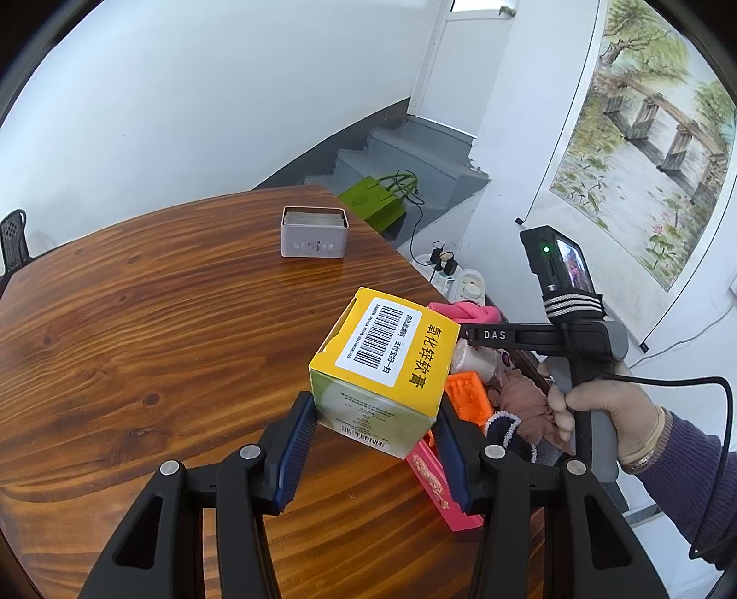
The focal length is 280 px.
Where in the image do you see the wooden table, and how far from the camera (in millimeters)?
[138,323], 292 millimeters

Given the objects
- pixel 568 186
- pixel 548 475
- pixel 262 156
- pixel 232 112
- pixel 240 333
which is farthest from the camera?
pixel 262 156

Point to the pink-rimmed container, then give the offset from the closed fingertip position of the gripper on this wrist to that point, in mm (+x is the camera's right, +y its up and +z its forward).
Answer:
[438,484], offset (57, -103, 82)

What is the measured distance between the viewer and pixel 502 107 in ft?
3.190

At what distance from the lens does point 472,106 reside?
1.167 metres

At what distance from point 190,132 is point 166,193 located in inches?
16.54

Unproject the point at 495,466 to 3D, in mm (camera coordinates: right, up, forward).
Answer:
(33, -39, 65)

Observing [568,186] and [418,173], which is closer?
[568,186]

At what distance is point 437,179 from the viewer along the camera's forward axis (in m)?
1.251

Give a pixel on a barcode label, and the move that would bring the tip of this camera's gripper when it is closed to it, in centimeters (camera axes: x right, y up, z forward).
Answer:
(387,355), offset (0.5, 2.4, -3.7)

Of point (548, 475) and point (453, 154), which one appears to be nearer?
point (548, 475)

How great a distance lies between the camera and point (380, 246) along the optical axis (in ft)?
1.719

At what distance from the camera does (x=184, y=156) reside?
1.204 m

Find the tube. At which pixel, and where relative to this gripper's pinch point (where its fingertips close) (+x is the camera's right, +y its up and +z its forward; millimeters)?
(475,314), offset (110, 45, 161)

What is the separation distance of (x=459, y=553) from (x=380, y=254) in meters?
0.467

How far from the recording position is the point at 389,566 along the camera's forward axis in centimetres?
18.0

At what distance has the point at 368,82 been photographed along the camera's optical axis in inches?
53.35

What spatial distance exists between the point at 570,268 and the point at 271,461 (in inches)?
8.71

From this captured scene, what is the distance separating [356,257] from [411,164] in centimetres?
121.2

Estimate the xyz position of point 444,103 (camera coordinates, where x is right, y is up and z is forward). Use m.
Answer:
(0.451, 1.384, 1.343)

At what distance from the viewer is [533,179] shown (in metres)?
0.979
